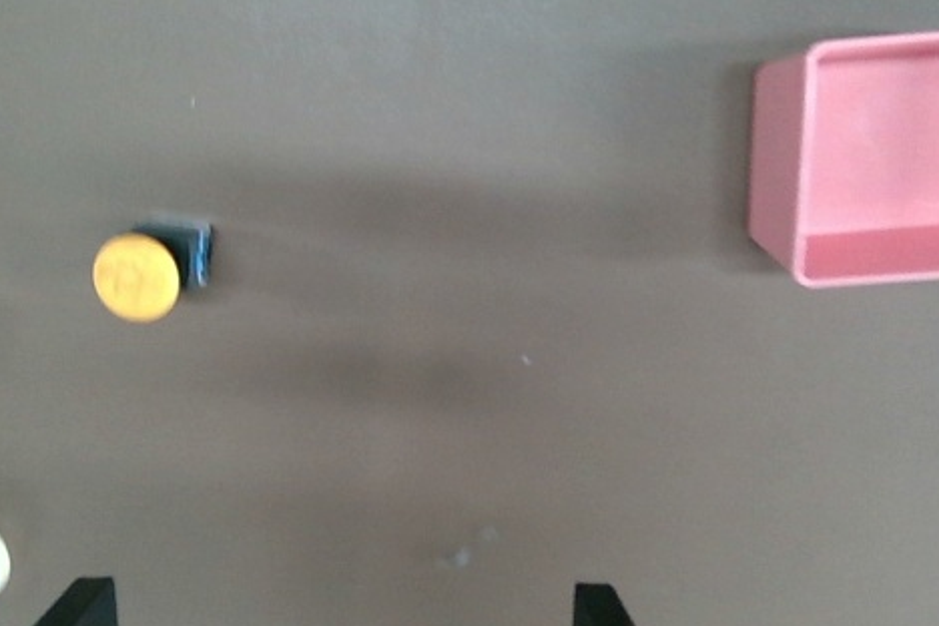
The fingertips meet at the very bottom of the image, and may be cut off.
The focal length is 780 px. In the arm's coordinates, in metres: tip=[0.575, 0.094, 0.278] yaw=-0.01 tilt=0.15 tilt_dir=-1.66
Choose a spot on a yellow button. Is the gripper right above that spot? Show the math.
Yellow button: at (133, 271)
Spot straight below the gripper: (385, 295)
Error right in the picture ≈ -0.113 m
Error up in the picture ≈ 0.030 m
Picture right, in the arm's axes = (cos(yaw), sin(yaw)) = (cos(-0.01), sin(-0.01)) = (1.000, -0.010)
Picture up, in the arm's axes = (-sin(yaw), cos(yaw)) = (0.010, 1.000)
Move = error right × picture right + error up × picture up = -0.113 × (1.000, -0.010) + 0.030 × (0.010, 1.000) = (-0.113, 0.031) m
Goal = tip + move = (0.575, 0.094) + (-0.113, 0.031) = (0.462, 0.125) m
Distance to move = √((-0.113)² + 0.031²) = 0.117 m
Lined up (within 0.02 m)? 0.117 ≥ 0.02, so no
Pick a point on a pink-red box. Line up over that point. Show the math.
Pink-red box: at (895, 145)
Spot straight below the gripper: (385, 295)
Error right in the picture ≈ 0.272 m
Error up in the picture ≈ 0.082 m
Picture right, in the arm's axes = (cos(yaw), sin(yaw)) = (cos(-0.01), sin(-0.01)) = (1.000, -0.010)
Picture up, in the arm's axes = (-sin(yaw), cos(yaw)) = (0.010, 1.000)
Move = error right × picture right + error up × picture up = 0.272 × (1.000, -0.010) + 0.082 × (0.010, 1.000) = (0.273, 0.079) m
Goal = tip + move = (0.575, 0.094) + (0.273, 0.079) = (0.848, 0.173) m
Distance to move = √(0.273² + 0.079²) = 0.284 m
Lined up already (within 0.02 m)? 0.284 ≥ 0.02, so no
